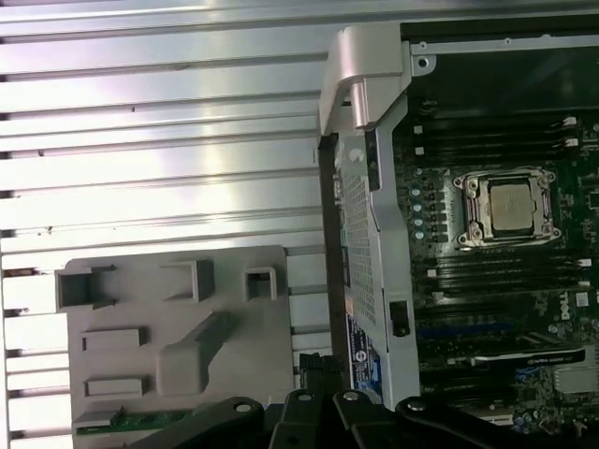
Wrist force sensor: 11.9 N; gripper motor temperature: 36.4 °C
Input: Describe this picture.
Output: A wrist camera looks down on an open computer case and a grey moulded fixture resting on a ribbed metal surface, with a black gripper at the bottom edge.
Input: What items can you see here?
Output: A computer chassis with a motherboard, a processor and memory slots, a grey moulded tray, a ribbed metal surface and part of a black gripper.
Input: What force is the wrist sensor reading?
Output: The wrist force sensor reads 11.9 N.
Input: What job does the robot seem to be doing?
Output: Assembling or disassembling a computer.
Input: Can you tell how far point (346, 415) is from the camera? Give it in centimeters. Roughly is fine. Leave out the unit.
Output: 11
